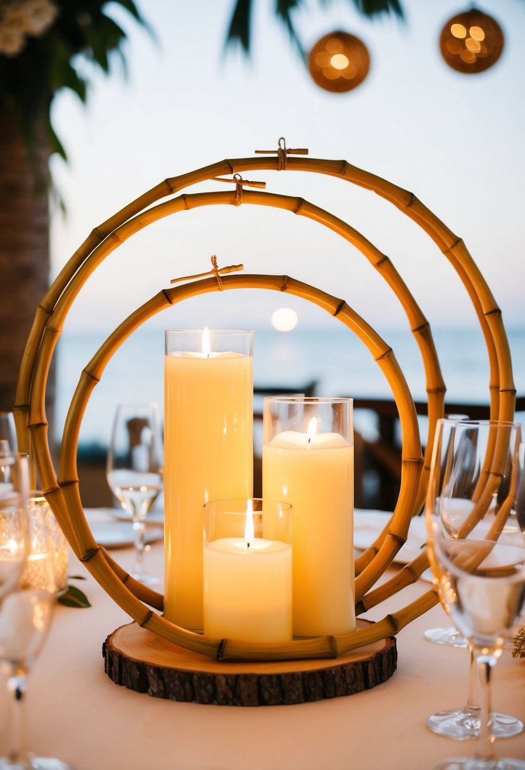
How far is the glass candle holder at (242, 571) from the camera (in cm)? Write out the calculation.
Edge pixels: (248, 499), (247, 642)
Actual size ≈ 13.6 cm
Apparent size = √((248 - 247)² + (642 - 499)²) = 143 px
Focal length ≈ 810 px
Distance = focal length × actual size / apparent size = 810 × 13.6 / 143 = 77.0 cm
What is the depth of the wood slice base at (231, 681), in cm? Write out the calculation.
Edge pixels: (104, 661), (393, 676)
Actual size ≈ 26.2 cm
Apparent size = √((393 - 104)² + (676 - 661)²) = 289 px
Distance = focal length × actual size / apparent size = 810 × 26.2 / 289 = 73.4 cm
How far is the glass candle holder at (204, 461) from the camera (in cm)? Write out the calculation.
Edge pixels: (200, 330), (200, 631)
Actual size ≈ 30.9 cm
Apparent size = 631 - 330 = 301 px
Distance = focal length × actual size / apparent size = 810 × 30.9 / 301 = 83.2 cm
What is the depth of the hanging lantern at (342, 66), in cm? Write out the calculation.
Edge pixels: (307, 62), (370, 62)
Actual size ≈ 21.8 cm
Apparent size = 370 - 307 = 63 px
Distance = focal length × actual size / apparent size = 810 × 21.8 / 63 = 280.3 cm
